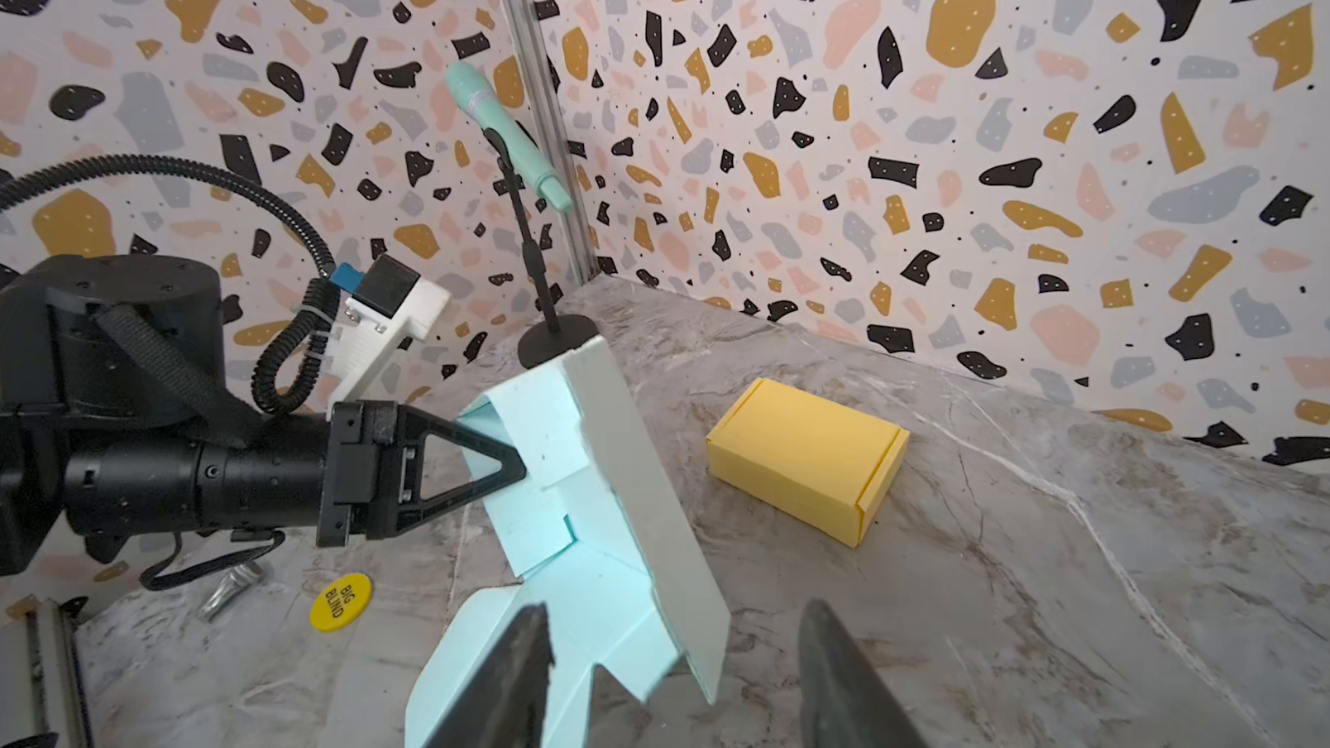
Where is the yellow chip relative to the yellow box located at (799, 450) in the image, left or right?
Left.
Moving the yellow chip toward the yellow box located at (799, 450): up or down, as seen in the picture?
Up.
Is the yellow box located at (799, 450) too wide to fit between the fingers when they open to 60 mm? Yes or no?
Yes.
